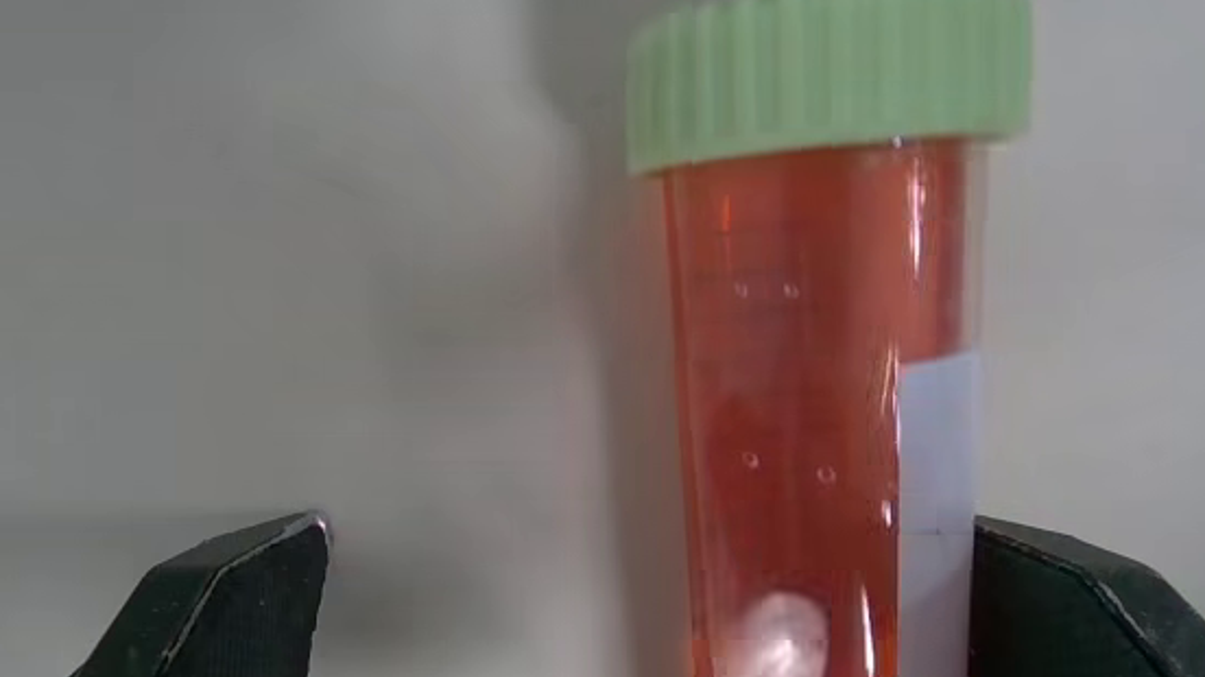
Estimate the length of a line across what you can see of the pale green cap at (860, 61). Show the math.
Physical size ≈ 3.4 cm
Endpoints: (630, 85), (1029, 44)
Size in pixels = √((1029 - 630)² + (85 - 44)²) = 401 px
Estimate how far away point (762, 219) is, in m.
0.073
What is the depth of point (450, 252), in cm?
9.4
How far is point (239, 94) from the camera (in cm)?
8.9
